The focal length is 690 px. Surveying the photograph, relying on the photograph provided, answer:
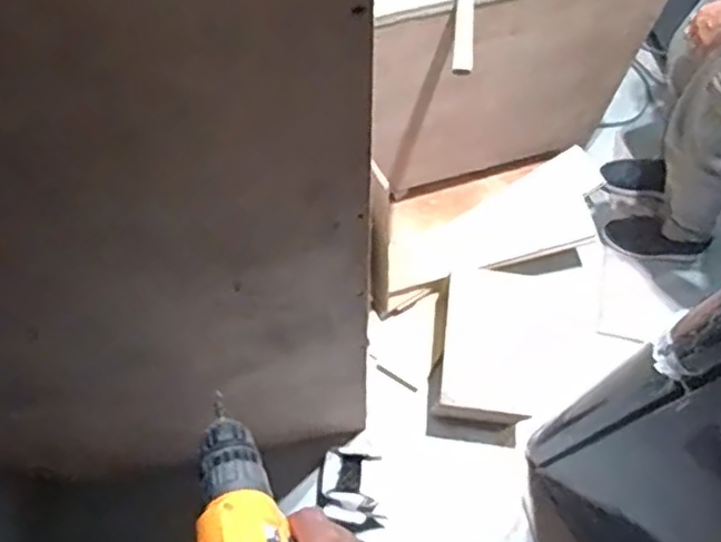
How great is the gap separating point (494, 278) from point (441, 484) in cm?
49.7

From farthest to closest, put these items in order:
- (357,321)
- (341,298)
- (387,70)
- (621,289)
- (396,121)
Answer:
(621,289)
(396,121)
(387,70)
(357,321)
(341,298)

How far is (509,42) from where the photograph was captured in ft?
4.21

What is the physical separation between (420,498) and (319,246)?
1.07m

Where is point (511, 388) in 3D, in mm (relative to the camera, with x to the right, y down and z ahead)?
(347, 270, 1601)

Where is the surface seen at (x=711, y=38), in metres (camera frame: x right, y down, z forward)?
(0.538, -0.357, 1.046)

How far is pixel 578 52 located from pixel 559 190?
38.7 cm

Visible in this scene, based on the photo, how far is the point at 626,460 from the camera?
1482mm

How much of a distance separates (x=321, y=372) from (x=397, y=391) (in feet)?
1.99

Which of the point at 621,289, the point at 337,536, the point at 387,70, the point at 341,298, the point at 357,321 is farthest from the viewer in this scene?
the point at 621,289

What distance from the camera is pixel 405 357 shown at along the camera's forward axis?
1693 mm

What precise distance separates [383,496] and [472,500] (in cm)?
20.3

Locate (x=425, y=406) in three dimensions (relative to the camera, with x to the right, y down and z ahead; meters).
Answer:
(0.154, 0.318, 1.640)

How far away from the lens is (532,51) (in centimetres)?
133.3

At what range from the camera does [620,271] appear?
5.616 ft

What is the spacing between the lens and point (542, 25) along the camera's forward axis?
1.27 meters

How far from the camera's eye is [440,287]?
1.61 metres

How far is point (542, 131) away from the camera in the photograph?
163.5 centimetres

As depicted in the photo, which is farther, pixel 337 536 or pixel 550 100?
pixel 550 100

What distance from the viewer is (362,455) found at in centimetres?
152.8

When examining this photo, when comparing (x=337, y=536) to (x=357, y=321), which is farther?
(x=357, y=321)

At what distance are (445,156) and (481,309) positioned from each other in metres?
0.37

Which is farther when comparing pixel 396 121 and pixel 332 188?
pixel 396 121
